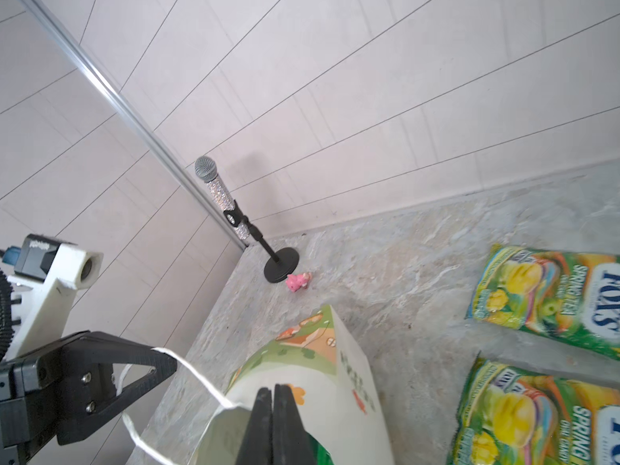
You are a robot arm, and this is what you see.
I want the depth gap: how far behind point (519,277) is point (460,83)?
Answer: Point (460,83) is 3.3 inches farther back.
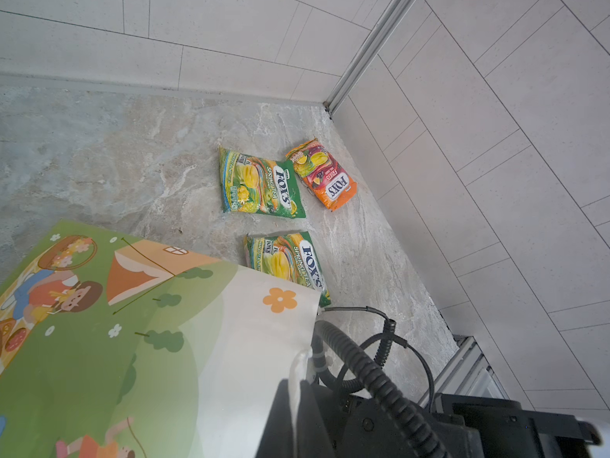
I want the depth gap: how far behind point (157,124) is point (473,140)?
Answer: Point (473,140) is 4.9 inches farther back.
